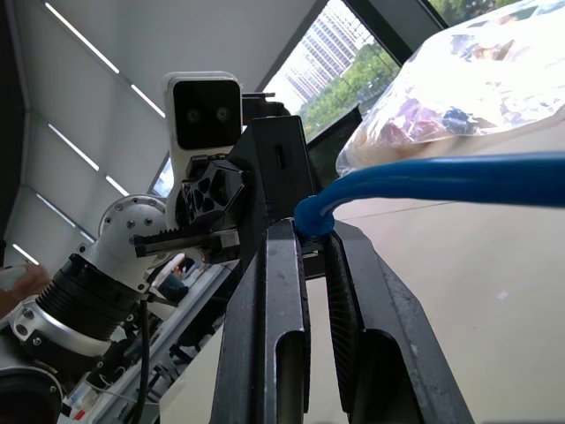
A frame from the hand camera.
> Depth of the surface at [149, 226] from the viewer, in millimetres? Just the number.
242
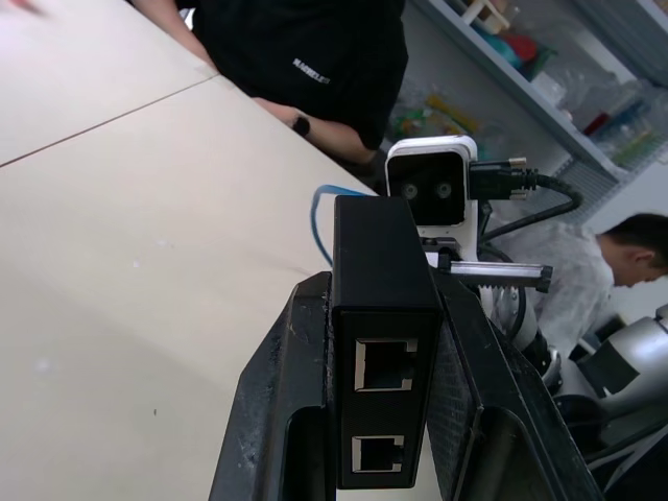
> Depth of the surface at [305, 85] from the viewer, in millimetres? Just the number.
864
